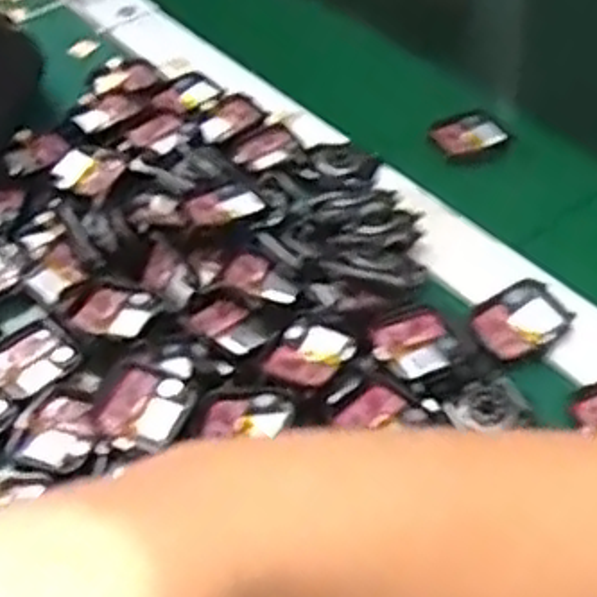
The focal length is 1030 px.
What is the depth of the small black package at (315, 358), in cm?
46.4
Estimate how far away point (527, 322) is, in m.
0.479
